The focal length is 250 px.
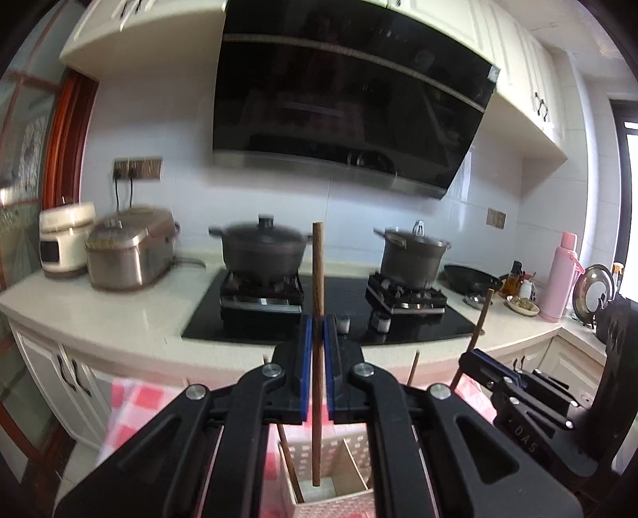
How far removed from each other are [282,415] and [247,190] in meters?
0.91

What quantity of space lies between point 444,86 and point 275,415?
2.981ft

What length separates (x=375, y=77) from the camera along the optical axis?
56.9 cm

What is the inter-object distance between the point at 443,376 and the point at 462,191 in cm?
92.1

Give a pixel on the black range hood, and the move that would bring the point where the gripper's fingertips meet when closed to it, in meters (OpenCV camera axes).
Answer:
[351,99], offset (0.101, -0.528, 0.495)

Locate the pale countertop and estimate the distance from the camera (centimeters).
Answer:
[119, 314], 44.0 centimeters

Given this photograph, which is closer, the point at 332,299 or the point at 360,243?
the point at 332,299

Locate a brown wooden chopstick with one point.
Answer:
[318, 302]

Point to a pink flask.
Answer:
[560, 276]

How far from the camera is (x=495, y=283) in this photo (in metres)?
0.88

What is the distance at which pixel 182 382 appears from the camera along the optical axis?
15.65 inches

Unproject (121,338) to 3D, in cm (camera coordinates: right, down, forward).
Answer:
(-40.3, 15.7, 36.8)

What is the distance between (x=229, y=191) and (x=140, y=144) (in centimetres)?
46.2

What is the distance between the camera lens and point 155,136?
0.73 m

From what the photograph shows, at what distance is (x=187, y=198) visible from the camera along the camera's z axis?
0.84m

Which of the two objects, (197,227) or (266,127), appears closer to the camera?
(266,127)

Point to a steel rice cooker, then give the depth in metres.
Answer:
(130,253), 0.509 metres

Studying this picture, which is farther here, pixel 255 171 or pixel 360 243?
pixel 360 243

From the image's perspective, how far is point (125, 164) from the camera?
72.4cm

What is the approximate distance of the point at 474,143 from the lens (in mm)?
975

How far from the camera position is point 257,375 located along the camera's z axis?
0.07 meters

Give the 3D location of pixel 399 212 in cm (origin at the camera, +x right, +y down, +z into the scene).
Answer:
(35.2, -21.3, 101.0)

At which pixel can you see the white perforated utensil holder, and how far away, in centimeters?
(339, 450), 23.1 centimeters
